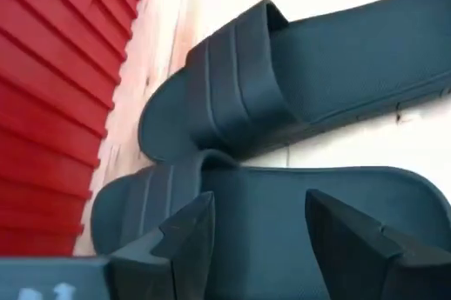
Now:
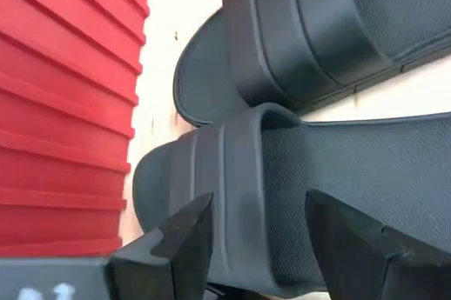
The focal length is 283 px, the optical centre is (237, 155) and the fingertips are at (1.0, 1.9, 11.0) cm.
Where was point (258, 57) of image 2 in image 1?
[207, 113]
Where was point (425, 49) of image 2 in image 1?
[333, 117]
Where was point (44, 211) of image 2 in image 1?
[5, 231]
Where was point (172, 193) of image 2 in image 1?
[126, 220]
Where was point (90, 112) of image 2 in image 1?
[61, 143]
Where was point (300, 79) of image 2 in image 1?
[238, 133]
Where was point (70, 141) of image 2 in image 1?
[39, 167]
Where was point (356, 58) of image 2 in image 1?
[281, 121]
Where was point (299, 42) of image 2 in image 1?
[238, 105]
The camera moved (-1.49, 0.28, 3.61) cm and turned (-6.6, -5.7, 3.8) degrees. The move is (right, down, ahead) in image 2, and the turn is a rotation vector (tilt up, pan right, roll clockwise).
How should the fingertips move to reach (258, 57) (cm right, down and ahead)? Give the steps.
Same point in image 1: (207, 113)
Lens distortion: small
With the camera's turn undone = (207, 113) rotated by (6.6, 5.7, -3.8) degrees = (231, 81)
Shift in x = 231 − 258 = -27 px
Pixels from centre = 231 − 237 = -6 px
Depth = (focal length × move right − pixels from centre × move ahead) ÷ shift = (283 × (-1.49) − (-6) × 3.61) ÷ (-27) = (-421.67 − (-21.66)) ÷ (-27) = -400.01 ÷ (-27) = 14.8 cm
Right of the camera = (x − centre x) × depth ÷ focal length = (258 − 237) × 14.8 ÷ 283 = 1.1 cm
Down from the camera = (y − centre y) × depth ÷ focal length = (57 − 155) × 14.8 ÷ 283 = -5.1 cm
From the fingertips = (right, down, depth) − fingertips = (1.1, -5.1, 14.8) − (1.0, 1.9, 11.0) = (0.1, -7.0, 3.8) cm
Would the fingertips close on that exact spot? no
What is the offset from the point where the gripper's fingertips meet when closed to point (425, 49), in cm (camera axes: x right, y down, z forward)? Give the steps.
Same point in image 1: (333, 117)
Lens distortion: small
With the camera's turn undone = (333, 117) rotated by (6.6, 5.7, -3.8) degrees = (364, 73)
Shift in x = 364 − 425 = -61 px
Pixels from centre = 364 − 237 = 127 px
Depth = (focal length × move right − pixels from centre × move ahead) ÷ shift = (283 × (-1.49) − 127 × 3.61) ÷ (-61) = (-421.67 − 458.47) ÷ (-61) = -880.14 ÷ (-61) = 14.4 cm
Right of the camera ≈ 9.7 cm
Down from the camera ≈ -5.5 cm
From the fingertips = (right, down, depth) − fingertips = (9.7, -5.5, 14.4) − (1.0, 1.9, 11.0) = (8.7, -7.4, 3.4) cm
Would the fingertips close on that exact spot? no
